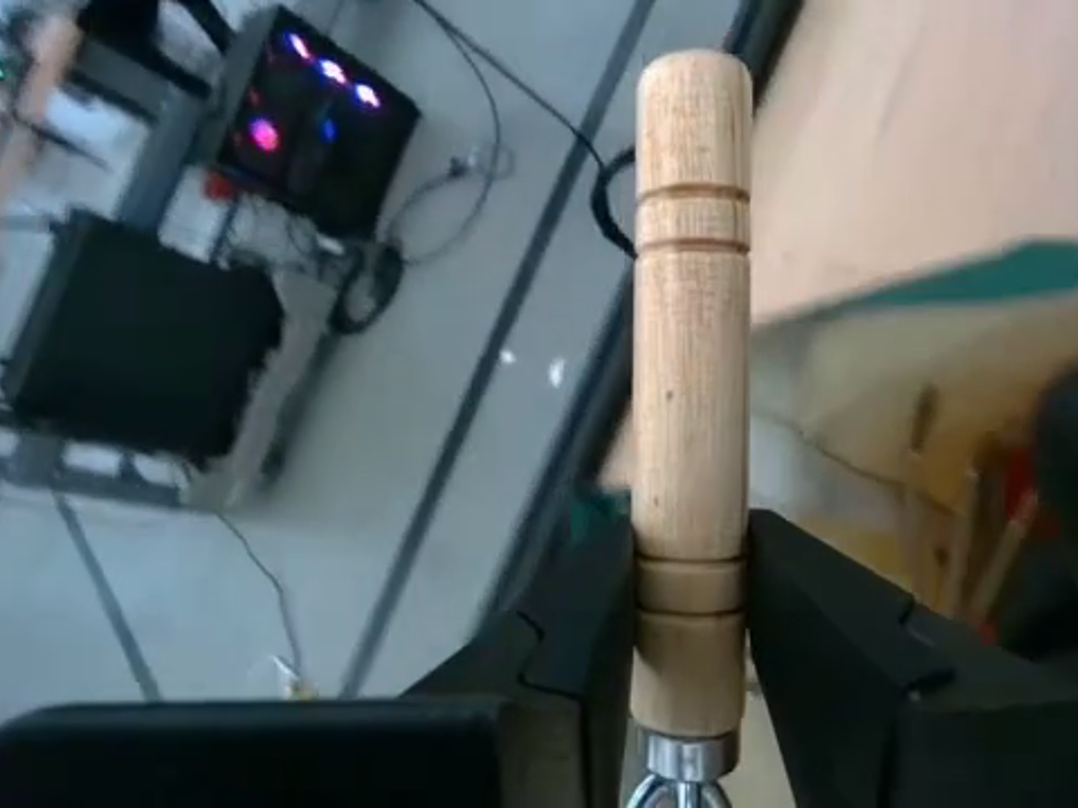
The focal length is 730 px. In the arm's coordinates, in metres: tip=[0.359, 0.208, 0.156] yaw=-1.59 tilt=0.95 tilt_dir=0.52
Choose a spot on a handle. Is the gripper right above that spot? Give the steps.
Handle: at (692, 360)
Where the gripper would land: (944, 640)
Gap right in the picture ≈ 0.015 m, ignoring height (the point only appears left of the landing spot because of the viewpoint)
Gap up in the picture ≈ 0.017 m
Picture right, in the arm's axes = (cos(yaw), sin(yaw)) = (cos(-1.59), sin(-1.59)) = (-0.019, -1.000)
Picture up, in the arm's axes = (-sin(yaw), cos(yaw)) = (1.000, -0.019)
Move = gap right × picture right + gap up × picture up = 0.015 × (-0.019, -1.000) + 0.017 × (1.000, -0.019) = (0.017, -0.015) m
Target = tip + move = (0.359, 0.208) + (0.017, -0.015) = (0.376, 0.193) m
Length of the move = √(0.017² + (-0.015)²) = 0.023 m
Lined up (within 0.02 m)? 0.023 ≥ 0.02, so no
